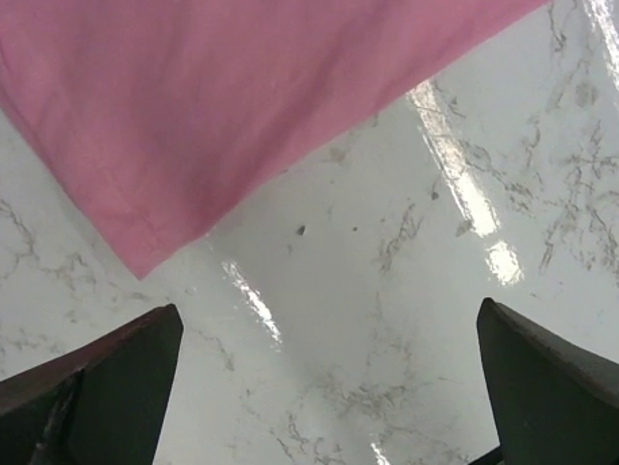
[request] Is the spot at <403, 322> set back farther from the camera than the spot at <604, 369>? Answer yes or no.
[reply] Yes
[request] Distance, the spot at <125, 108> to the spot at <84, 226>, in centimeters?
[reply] 6.0 centimeters
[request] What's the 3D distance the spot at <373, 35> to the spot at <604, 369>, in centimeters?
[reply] 19.9 centimeters
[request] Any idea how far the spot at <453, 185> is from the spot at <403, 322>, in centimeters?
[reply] 7.9 centimeters
